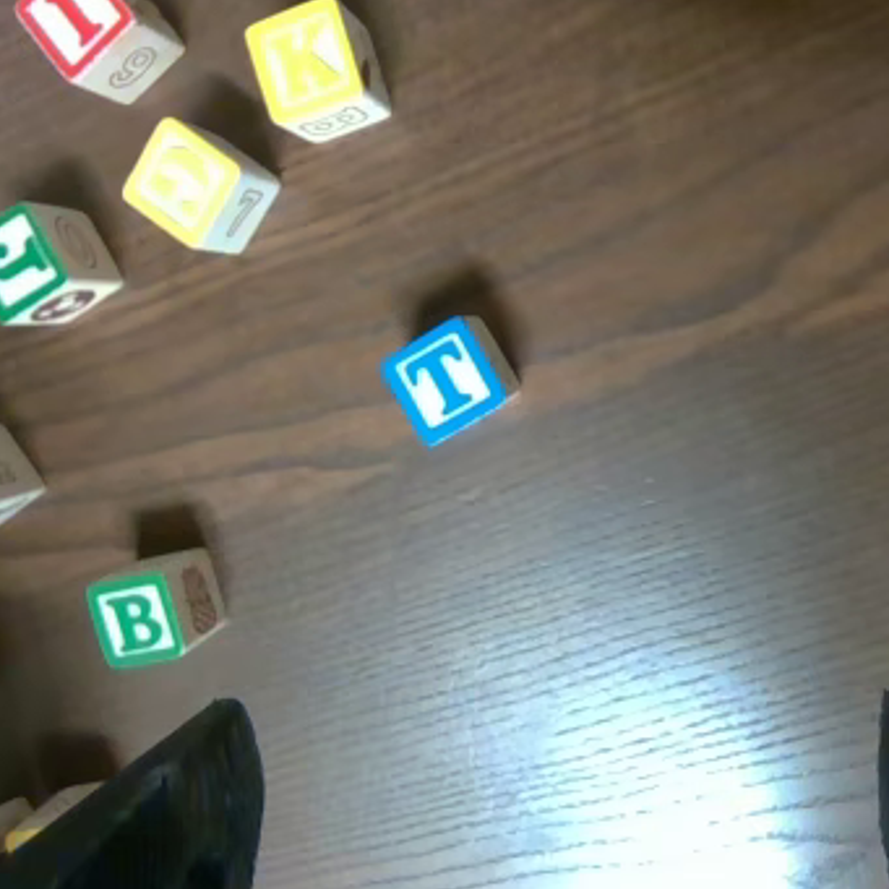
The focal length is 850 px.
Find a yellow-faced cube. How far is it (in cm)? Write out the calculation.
Location: (202, 189)
Edges: (172, 236), (227, 145)
Size in pixels = sqrt((227 - 172)^2 + (236 - 145)^2) = 106 px
Actual size ≈ 3.3 cm
Depth = focal length * actual size / size in pixels = 850 * 3.3 / 106 = 26.5 cm
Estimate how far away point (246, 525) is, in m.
0.307
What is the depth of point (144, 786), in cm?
7.4
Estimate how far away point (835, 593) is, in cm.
28.5
